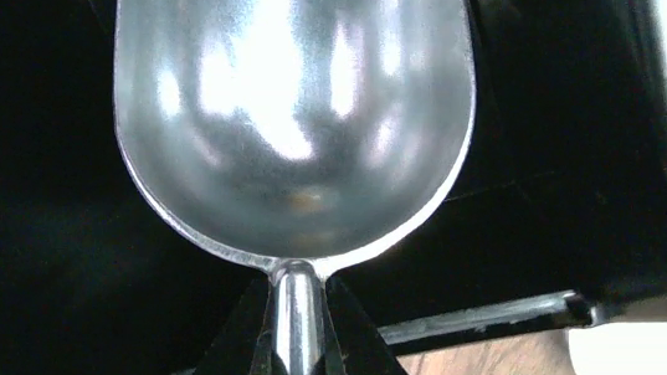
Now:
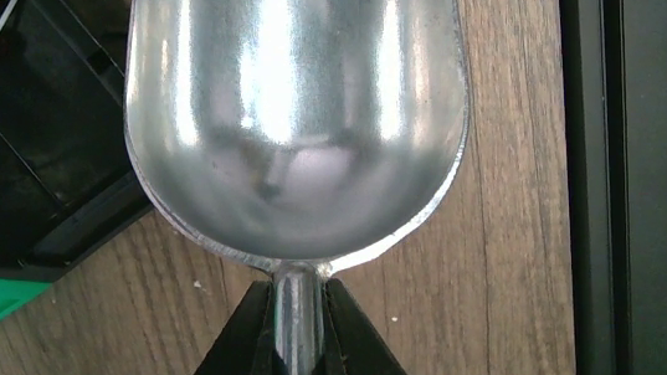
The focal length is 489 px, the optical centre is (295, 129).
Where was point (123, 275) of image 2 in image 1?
hidden
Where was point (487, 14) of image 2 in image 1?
out of view
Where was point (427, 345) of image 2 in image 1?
out of view
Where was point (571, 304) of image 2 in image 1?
out of view
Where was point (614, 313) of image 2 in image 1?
out of view
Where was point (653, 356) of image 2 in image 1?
out of view
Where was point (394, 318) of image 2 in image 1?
out of view
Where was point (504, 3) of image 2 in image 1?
out of view
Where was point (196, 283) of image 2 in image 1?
out of view
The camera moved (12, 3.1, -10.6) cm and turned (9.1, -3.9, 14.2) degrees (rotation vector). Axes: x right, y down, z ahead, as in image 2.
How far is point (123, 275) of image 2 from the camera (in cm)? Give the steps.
Match in image 1: hidden, so can't triangulate
Depth ≈ 27.2 cm
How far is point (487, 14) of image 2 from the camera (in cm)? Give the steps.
Match in image 1: out of view, so can't triangulate
Depth ≈ 22.1 cm
